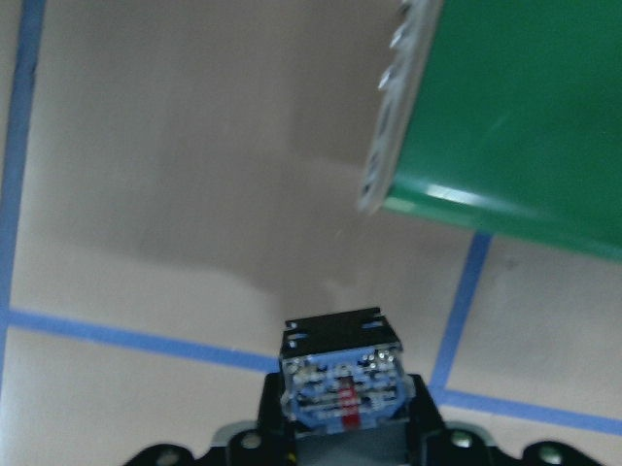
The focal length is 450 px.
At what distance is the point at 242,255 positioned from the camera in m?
0.235

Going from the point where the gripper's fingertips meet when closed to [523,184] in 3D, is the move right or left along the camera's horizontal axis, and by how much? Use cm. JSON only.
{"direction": "right", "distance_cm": 6.4}

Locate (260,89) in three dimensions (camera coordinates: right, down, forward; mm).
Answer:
(-27, -70, 220)

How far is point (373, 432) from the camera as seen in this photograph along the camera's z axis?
0.436 ft

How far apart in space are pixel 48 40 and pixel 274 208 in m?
0.132

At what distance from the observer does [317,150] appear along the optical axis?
0.227m

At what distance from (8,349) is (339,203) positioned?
19.2cm

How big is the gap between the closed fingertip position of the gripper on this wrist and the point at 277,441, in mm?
49

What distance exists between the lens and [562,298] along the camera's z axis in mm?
250

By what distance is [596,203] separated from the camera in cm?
16.7

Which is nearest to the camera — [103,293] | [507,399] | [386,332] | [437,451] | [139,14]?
[437,451]

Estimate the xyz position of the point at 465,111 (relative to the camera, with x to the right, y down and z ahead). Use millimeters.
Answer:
(52, -42, 157)

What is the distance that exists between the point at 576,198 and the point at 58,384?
0.267 m

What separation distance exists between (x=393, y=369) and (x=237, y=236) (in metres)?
0.123

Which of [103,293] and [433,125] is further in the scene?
[103,293]

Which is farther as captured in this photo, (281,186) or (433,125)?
(281,186)

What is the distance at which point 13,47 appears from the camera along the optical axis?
20.9 cm

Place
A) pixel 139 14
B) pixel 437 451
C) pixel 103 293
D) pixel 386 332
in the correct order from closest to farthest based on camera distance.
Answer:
1. pixel 437 451
2. pixel 386 332
3. pixel 139 14
4. pixel 103 293

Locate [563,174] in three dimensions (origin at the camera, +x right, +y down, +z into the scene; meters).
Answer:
(0.091, -0.021, 0.164)

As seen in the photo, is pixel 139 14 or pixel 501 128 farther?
pixel 139 14

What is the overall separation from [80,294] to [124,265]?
0.094 feet

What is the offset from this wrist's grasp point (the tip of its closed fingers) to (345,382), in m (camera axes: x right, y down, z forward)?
(-0.003, -0.014, -0.027)

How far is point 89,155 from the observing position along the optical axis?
22.1cm

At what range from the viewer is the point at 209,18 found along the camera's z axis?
0.212 metres

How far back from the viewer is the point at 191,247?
9.17 inches

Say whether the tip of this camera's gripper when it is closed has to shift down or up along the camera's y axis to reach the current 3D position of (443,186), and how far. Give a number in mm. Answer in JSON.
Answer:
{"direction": "up", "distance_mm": 75}

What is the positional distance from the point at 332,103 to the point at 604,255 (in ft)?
0.446
